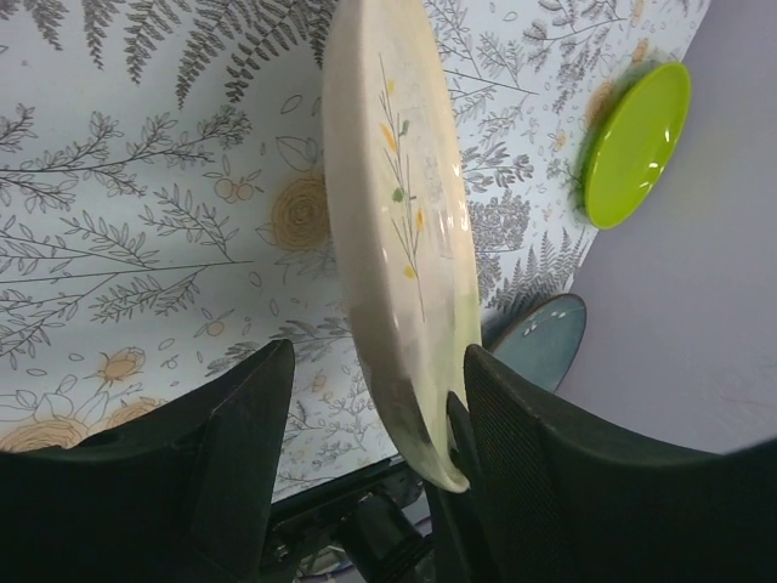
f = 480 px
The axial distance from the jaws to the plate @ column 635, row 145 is 30.9 cm.
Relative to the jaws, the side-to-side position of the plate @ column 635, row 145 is 23.9 cm right.
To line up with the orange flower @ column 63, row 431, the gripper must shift left.
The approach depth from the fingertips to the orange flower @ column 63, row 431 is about 1.2 cm.
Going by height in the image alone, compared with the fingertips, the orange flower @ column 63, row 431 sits lower.
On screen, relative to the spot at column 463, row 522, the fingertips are higher.
